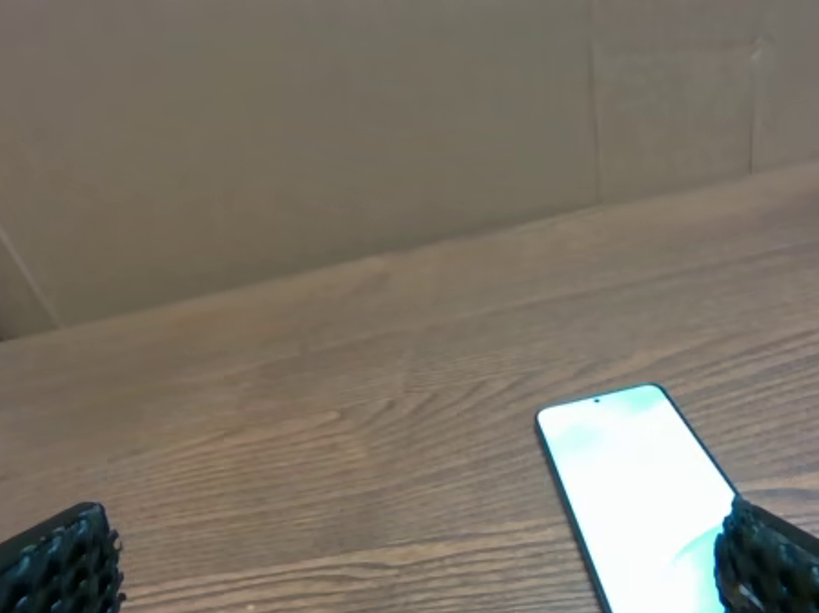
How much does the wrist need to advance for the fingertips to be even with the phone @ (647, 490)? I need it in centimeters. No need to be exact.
15 cm

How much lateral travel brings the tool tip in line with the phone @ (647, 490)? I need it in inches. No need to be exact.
right: 5 in

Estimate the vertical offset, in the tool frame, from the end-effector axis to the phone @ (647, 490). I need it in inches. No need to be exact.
down: 5 in

